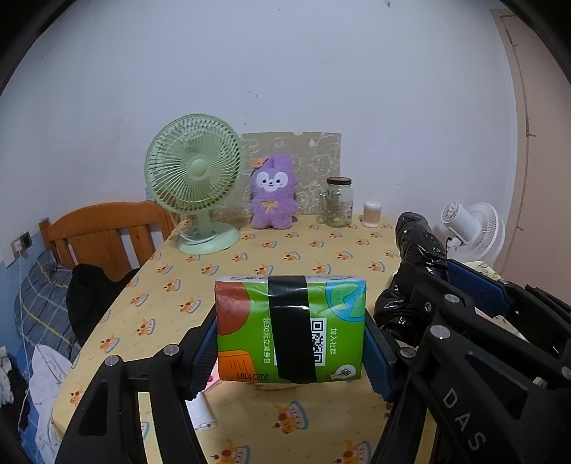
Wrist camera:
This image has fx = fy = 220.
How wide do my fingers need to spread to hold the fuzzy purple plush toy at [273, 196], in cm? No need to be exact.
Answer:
~12 cm.
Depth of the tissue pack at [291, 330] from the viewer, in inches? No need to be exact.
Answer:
~4 in.
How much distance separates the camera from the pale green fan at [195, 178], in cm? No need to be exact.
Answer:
~39 cm.
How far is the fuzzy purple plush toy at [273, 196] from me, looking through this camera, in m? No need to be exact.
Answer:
~0.60 m.
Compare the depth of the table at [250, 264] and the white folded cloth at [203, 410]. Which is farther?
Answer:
The table.
